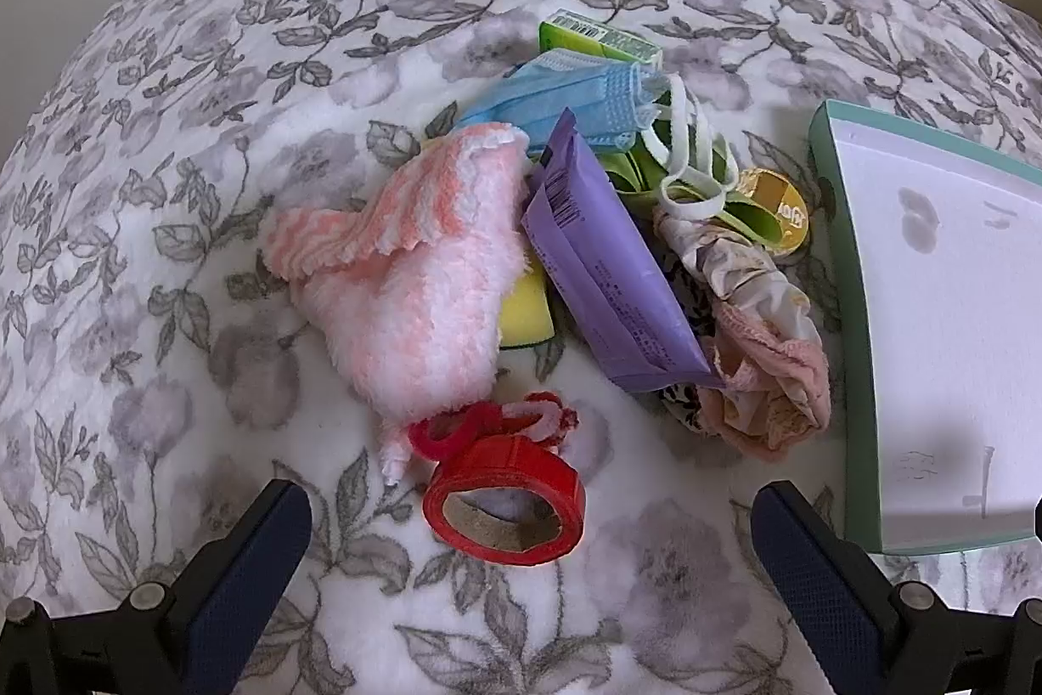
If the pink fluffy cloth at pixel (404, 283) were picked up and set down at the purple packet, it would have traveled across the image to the right.
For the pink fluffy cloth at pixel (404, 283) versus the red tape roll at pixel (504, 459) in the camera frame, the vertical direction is up.
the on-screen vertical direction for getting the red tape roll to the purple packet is up
